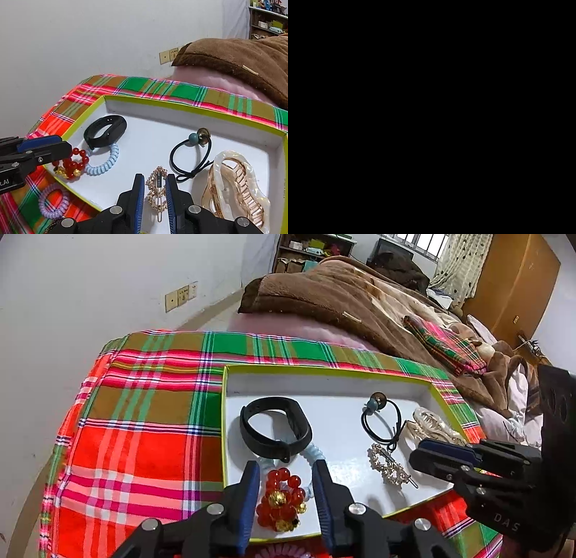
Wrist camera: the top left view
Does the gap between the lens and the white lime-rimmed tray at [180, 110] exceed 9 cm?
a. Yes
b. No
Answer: a.
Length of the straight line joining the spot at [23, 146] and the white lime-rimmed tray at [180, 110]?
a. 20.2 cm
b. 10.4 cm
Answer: a.
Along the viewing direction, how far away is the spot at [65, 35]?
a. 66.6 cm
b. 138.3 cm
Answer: a.
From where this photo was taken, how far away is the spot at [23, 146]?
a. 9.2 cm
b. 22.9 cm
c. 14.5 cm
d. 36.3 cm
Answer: c.
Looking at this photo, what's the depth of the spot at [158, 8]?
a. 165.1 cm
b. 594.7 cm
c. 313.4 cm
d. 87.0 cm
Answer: d.
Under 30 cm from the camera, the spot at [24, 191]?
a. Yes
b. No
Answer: a.
